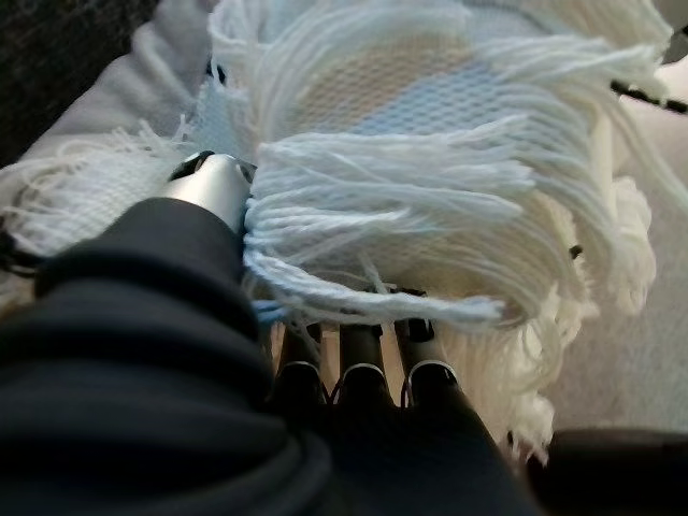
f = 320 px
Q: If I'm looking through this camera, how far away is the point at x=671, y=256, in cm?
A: 31.5 centimeters.
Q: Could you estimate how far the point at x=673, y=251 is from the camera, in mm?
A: 317 millimeters.
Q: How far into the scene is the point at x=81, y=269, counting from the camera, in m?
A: 0.044 meters.
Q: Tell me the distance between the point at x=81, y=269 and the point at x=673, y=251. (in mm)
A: 482 millimeters.
